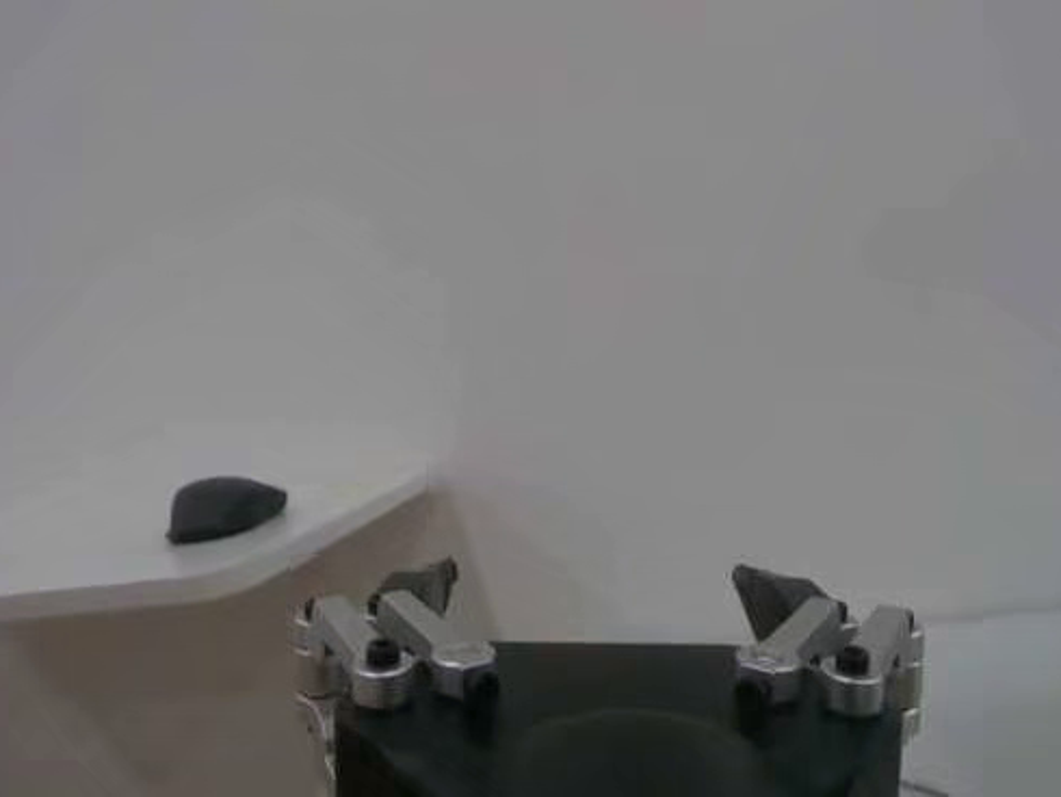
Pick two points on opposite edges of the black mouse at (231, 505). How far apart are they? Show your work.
True span ≈ 8.1 cm
Edge pixels: (172, 515), (285, 496)
Span in the image = √((285 - 172)² + (515 - 496)²) = 115 px
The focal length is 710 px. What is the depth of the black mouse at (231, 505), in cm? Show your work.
Depth = focal length · true span / span in the image = 710 · 8.1 / 115 = 50.0 cm
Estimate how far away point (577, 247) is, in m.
0.679
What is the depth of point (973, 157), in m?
0.626
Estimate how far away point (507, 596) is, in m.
0.732
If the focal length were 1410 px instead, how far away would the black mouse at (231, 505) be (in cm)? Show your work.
Depth = focal length · true span / span in the image = 1410 · 8.1 / 115 = 99.3 cm
